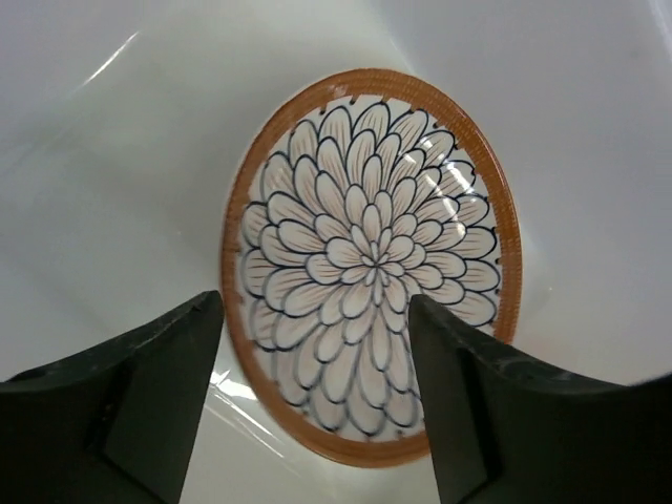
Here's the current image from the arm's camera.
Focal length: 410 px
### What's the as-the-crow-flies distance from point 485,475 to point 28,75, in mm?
231mm

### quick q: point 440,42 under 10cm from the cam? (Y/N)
N

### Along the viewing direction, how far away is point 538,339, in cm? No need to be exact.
34cm

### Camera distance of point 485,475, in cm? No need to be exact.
8cm

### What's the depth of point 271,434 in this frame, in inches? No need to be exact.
10in

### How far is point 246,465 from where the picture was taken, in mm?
253mm

